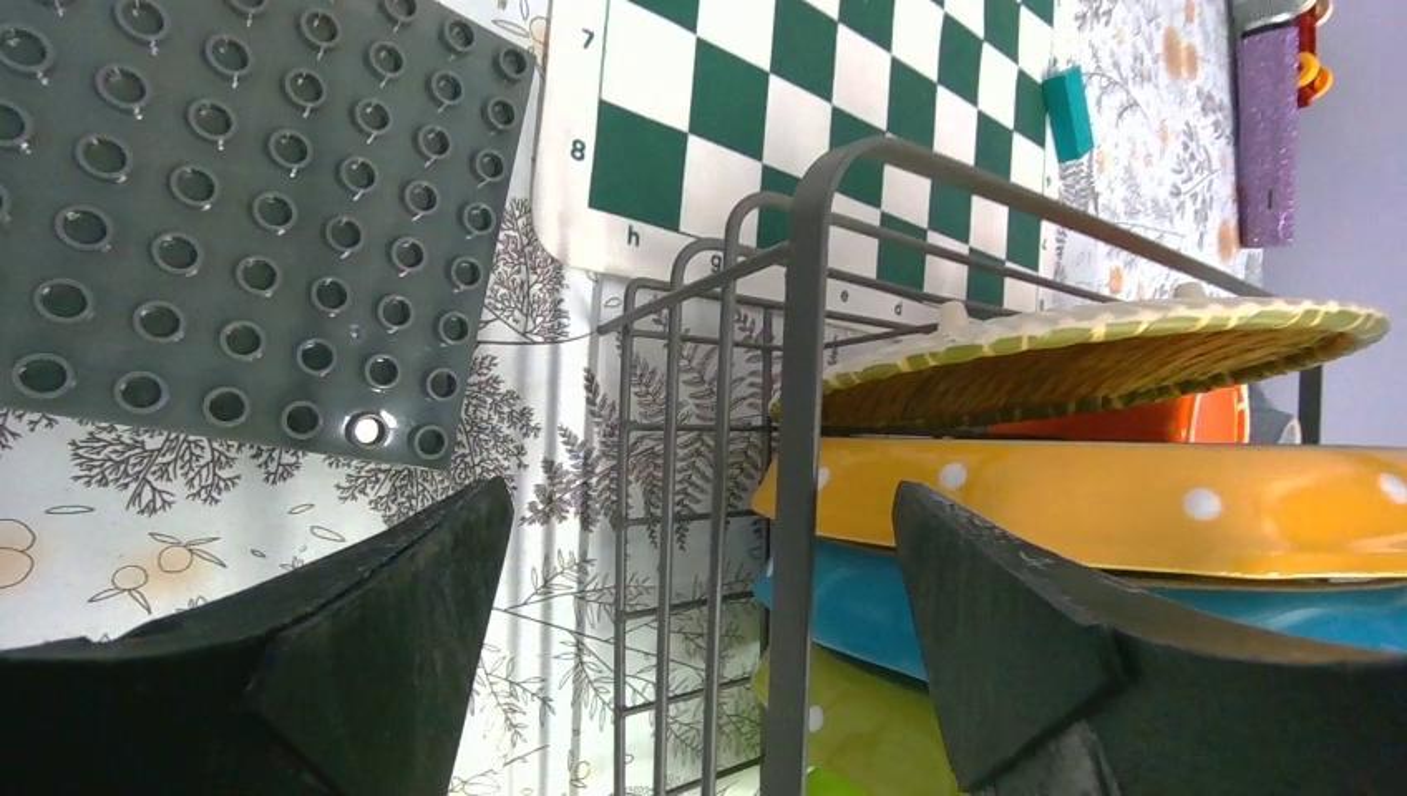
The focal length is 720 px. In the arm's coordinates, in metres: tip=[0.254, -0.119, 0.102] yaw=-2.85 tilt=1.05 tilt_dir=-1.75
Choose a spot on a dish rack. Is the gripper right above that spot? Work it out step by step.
Dish rack: at (798, 256)
Spot straight below the gripper: (513, 467)
Gap right in the picture: about 0.008 m
Gap up in the picture: about 0.048 m
Picture right, in the arm's axes = (cos(yaw), sin(yaw)) = (cos(-2.85), sin(-2.85)) = (-0.958, -0.287)
Picture up, in the arm's axes = (-sin(yaw), cos(yaw)) = (0.287, -0.958)
Move = gap right * picture right + gap up * picture up = 0.008 * (-0.958, -0.287) + 0.048 * (0.287, -0.958) = (0.006, -0.048) m
Target = tip + move = (0.254, -0.119) + (0.006, -0.048) = (0.260, -0.167) m
Distance to move = sqrt(0.006^2 + (-0.048)^2) = 0.048 m
Lined up (within 0.02 m)? 0.048 >= 0.02, so no
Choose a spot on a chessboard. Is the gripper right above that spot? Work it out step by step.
Chessboard: at (705, 92)
Spot straight below the gripper: (513, 467)
Gap right in the picture: about 0.070 m
Gap up in the picture: about 0.136 m
Picture right, in the arm's axes = (cos(yaw), sin(yaw)) = (cos(-2.85), sin(-2.85)) = (-0.958, -0.287)
Picture up, in the arm's axes = (-sin(yaw), cos(yaw)) = (0.287, -0.958)
Move = gap right * picture right + gap up * picture up = 0.070 * (-0.958, -0.287) + 0.136 * (0.287, -0.958) = (-0.028, -0.150) m
Target = tip + move = (0.254, -0.119) + (-0.028, -0.150) = (0.226, -0.269) m
Distance to move = sqrt((-0.028)^2 + (-0.150)^2) = 0.153 m
Lined up (within 0.02 m)? 0.153 >= 0.02, so no
